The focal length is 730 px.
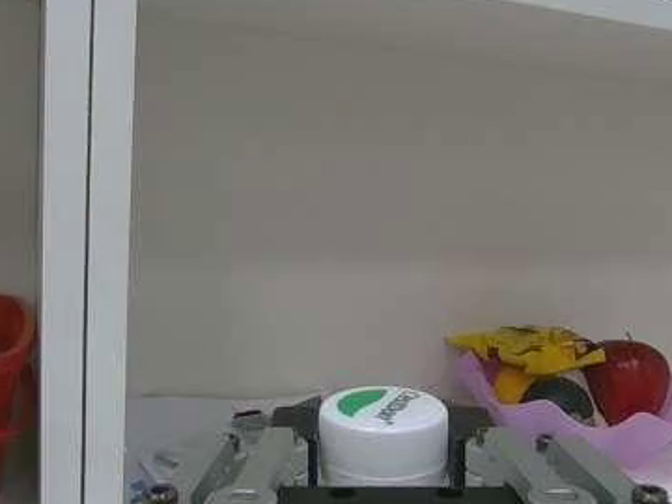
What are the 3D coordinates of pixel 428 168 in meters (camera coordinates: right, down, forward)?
(0.084, -0.075, 0.662)

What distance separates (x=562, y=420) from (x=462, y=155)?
0.853 ft

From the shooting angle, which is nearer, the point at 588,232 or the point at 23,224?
the point at 23,224

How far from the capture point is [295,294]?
0.64 m

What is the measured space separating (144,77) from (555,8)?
307mm

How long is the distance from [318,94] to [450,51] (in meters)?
0.12

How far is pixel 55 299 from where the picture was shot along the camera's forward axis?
331 millimetres

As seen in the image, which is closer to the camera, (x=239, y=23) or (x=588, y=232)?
(x=239, y=23)

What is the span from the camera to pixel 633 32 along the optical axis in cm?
46.2

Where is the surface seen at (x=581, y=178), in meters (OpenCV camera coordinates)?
(0.247, -0.074, 0.730)

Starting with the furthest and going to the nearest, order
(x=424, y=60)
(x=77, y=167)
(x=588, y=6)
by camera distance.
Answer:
(x=424, y=60), (x=588, y=6), (x=77, y=167)

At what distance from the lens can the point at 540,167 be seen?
709 mm

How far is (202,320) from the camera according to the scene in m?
0.61

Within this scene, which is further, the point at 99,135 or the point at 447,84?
the point at 447,84

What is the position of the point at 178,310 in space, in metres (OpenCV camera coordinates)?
(-0.129, 0.049, 0.600)

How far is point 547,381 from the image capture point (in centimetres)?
60.1

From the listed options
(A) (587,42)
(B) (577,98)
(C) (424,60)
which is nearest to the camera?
(A) (587,42)

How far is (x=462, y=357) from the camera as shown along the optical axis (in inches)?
26.77

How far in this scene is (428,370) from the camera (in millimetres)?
702

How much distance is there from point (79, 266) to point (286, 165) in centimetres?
29.9

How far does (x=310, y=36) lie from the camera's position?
58.1 cm

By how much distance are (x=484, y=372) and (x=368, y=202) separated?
18.6 centimetres

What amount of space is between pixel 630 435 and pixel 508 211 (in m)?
0.24
